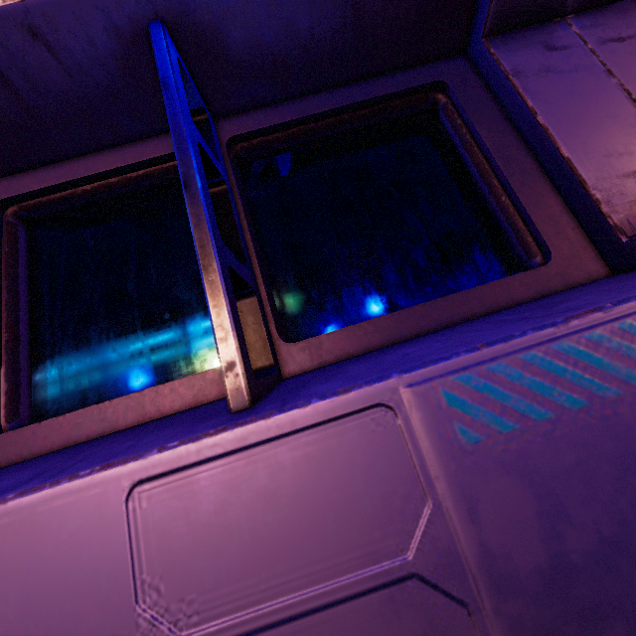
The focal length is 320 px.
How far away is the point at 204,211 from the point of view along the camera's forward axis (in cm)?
101

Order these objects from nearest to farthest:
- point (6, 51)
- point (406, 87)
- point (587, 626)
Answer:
point (587, 626) < point (6, 51) < point (406, 87)

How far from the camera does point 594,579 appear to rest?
56cm

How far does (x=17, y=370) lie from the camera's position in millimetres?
1395

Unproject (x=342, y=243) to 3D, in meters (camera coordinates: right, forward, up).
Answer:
(0.12, 1.60, 0.37)

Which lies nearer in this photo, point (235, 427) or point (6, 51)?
point (235, 427)

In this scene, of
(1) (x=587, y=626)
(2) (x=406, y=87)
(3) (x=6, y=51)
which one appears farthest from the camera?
(2) (x=406, y=87)

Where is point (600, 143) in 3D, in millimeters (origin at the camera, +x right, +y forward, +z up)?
(1203, 1354, 742)

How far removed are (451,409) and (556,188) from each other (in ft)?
4.42

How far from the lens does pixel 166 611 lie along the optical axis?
577 mm

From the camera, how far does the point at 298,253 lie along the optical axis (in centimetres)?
159

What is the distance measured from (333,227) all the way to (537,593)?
146 cm

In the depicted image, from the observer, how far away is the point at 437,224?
1.61 meters

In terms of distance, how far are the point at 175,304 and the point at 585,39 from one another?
2371 millimetres

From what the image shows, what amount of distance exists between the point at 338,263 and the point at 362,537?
1179 millimetres

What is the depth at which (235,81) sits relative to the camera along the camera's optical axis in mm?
1541

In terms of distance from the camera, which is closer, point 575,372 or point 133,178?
point 575,372

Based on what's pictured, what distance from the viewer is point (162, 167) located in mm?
1662

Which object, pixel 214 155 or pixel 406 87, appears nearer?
pixel 214 155

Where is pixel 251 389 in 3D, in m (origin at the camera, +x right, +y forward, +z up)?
(-0.18, 0.86, -0.19)

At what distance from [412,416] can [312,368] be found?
2.02 ft

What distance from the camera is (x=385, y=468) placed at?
0.63 metres

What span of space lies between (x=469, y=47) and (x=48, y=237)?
8.01 ft
